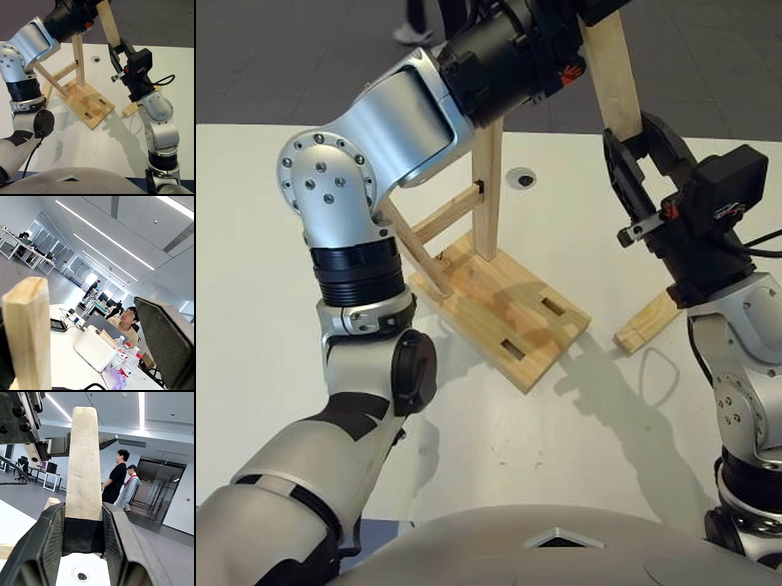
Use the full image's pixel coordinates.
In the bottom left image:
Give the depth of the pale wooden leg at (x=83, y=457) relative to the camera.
Depth: 4.2 inches.
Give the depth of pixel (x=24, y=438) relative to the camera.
Depth: 4.4 inches.
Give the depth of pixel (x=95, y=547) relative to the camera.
Depth: 3.3 inches.
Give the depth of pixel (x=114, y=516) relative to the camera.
Depth: 2.7 inches.
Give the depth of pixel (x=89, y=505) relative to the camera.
Depth: 3.6 inches.
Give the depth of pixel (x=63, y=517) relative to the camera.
Depth: 3.3 inches.
